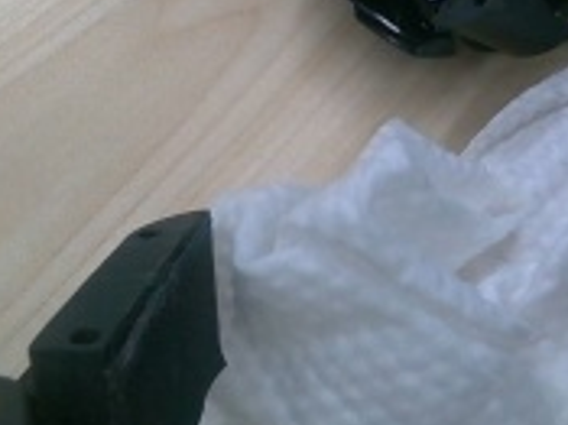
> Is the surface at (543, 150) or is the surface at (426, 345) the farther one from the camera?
The surface at (543, 150)
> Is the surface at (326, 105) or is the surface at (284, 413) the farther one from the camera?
The surface at (326, 105)
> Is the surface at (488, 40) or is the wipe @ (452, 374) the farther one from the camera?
The surface at (488, 40)
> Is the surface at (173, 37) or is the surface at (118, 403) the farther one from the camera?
The surface at (173, 37)
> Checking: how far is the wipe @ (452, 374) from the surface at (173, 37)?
4.3 inches
